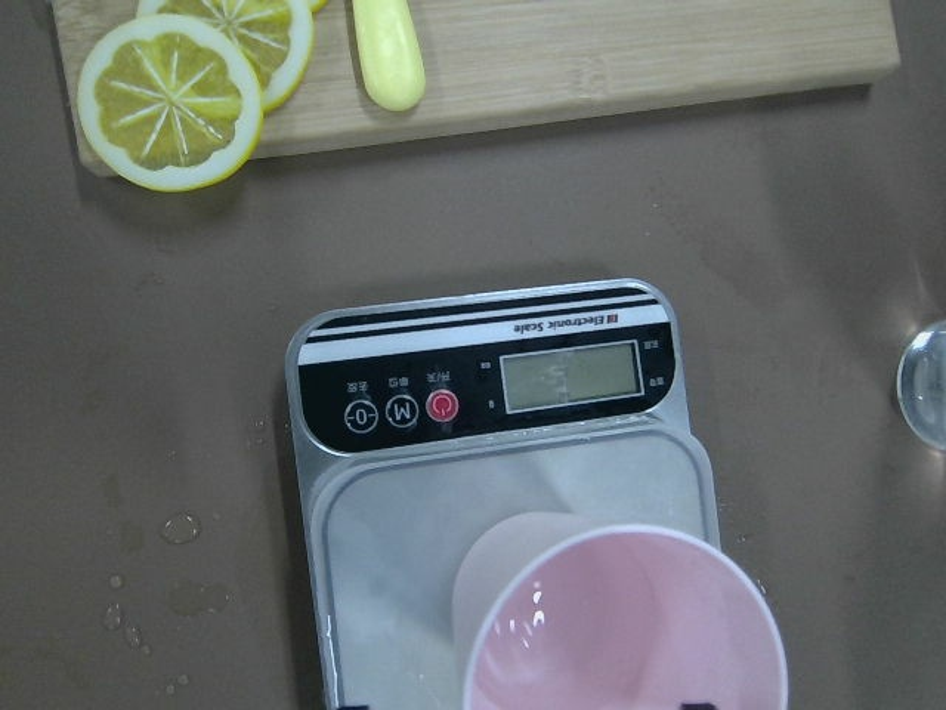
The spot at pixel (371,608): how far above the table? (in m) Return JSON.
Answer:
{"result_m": 0.037}
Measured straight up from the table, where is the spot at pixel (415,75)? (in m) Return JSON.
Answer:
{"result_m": 0.025}
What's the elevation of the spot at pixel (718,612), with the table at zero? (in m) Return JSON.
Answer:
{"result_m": 0.103}
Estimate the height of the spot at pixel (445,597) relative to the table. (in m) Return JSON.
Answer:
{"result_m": 0.037}
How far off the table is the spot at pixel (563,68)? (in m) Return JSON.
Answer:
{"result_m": 0.016}
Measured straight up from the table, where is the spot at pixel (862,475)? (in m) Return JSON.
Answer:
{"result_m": 0.000}
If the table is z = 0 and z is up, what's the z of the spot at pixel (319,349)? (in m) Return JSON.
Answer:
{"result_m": 0.021}
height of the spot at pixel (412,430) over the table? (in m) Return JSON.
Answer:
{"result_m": 0.022}
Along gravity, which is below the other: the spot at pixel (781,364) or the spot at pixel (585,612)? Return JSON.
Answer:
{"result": "spot at pixel (781,364)"}
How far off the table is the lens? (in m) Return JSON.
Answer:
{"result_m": 0.267}
